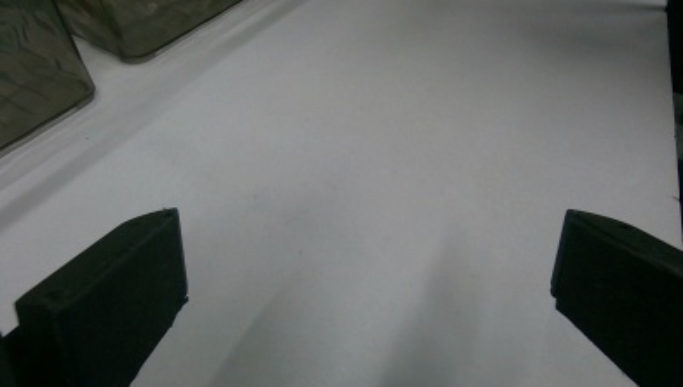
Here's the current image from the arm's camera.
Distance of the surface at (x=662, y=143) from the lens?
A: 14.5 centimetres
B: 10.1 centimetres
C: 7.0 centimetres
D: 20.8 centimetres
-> D
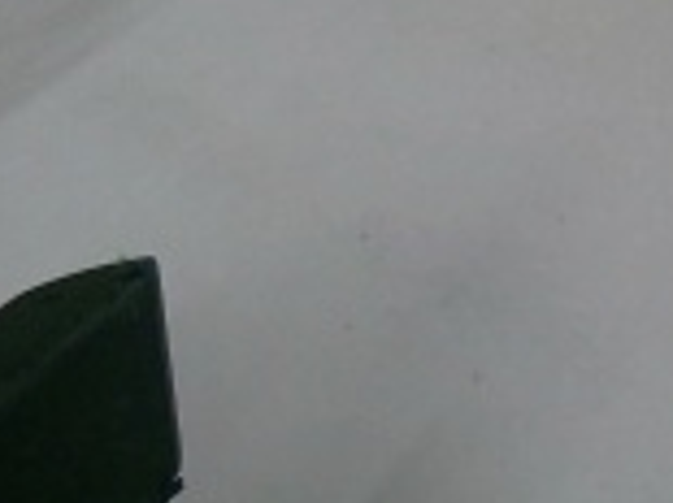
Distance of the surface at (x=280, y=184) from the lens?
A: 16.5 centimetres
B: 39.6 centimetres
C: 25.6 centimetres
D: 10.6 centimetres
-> A
